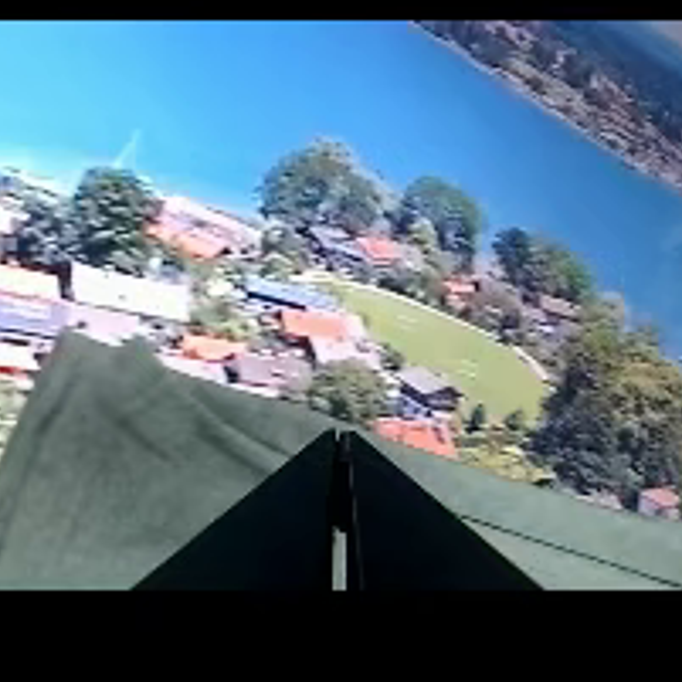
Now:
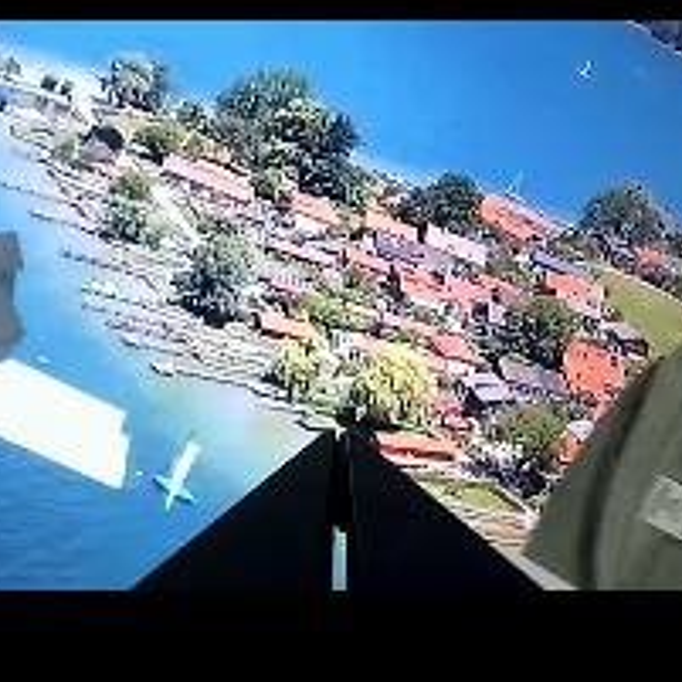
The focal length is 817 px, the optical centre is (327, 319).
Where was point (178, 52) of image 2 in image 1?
out of view
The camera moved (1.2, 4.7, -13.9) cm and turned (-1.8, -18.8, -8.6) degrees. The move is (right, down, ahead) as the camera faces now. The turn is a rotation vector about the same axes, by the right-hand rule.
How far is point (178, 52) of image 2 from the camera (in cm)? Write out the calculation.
Match in image 1: out of view, so can't triangulate
Depth ≈ 37.4 cm
